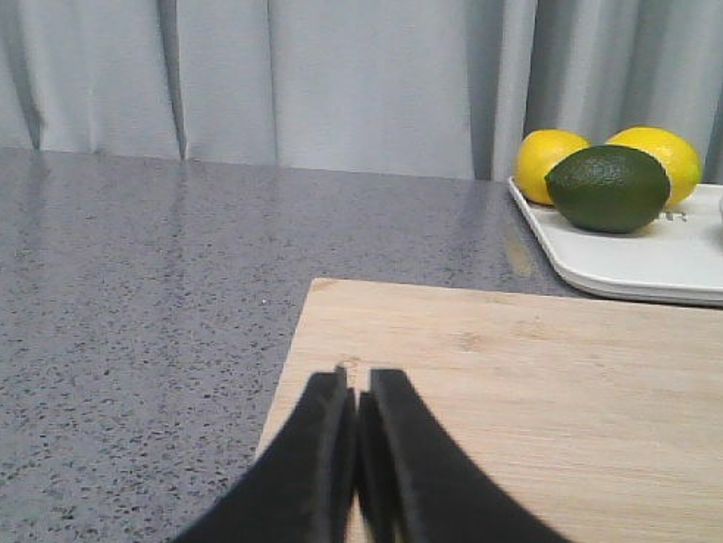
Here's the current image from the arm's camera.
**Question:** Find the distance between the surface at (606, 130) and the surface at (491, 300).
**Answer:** 16.6 inches.

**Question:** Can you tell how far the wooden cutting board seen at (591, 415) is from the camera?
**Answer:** 11.2 inches.

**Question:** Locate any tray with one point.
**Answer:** (650, 264)

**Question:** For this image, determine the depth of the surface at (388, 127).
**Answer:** 26.9 inches.

